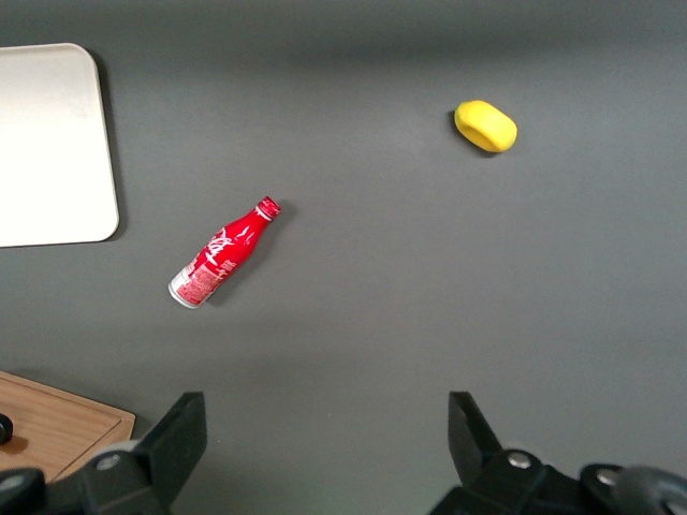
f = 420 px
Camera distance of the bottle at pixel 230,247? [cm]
54.8 cm.

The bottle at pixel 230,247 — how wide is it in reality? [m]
0.051 m.

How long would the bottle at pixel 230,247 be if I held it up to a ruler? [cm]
19.4 cm.

